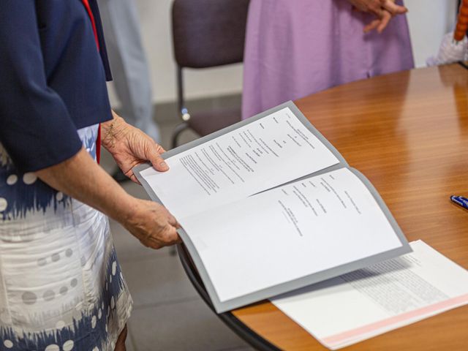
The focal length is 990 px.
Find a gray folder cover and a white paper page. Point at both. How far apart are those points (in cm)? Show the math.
Gray folder cover: pixel (304, 278), depth ≈ 143.2 cm
White paper page: pixel (290, 234), depth ≈ 148.1 cm
Offset across the image ≈ 6.4 cm
Depth offset = 148.1 - 143.2 = 4.9 cm
Total distance = √(offset across the image² + depth offset²) = √(6.4² + 4.9²) = 8.1 cm
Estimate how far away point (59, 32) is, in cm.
147.4
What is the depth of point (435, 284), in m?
1.460
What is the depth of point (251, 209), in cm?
154.5
